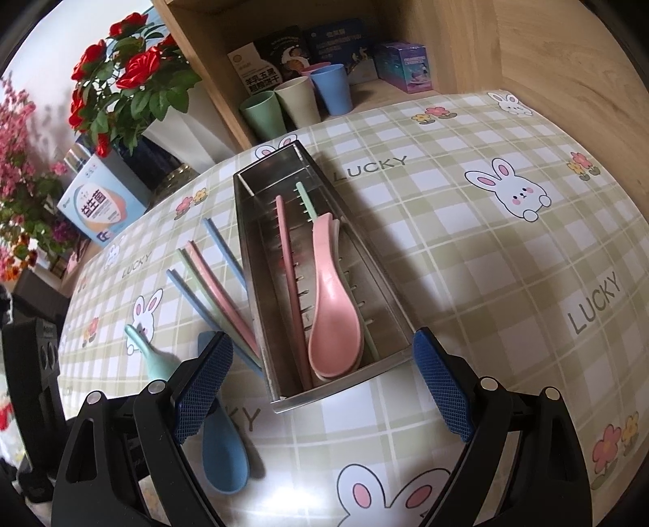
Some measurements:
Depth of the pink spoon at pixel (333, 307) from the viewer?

about 17.1 centimetres

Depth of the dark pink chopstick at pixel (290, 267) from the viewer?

about 22.7 centimetres

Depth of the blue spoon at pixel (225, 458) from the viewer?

about 14.5 centimetres

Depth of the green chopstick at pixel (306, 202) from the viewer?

about 26.5 centimetres

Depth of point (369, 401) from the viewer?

about 14.8 centimetres

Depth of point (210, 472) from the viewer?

about 13.9 centimetres

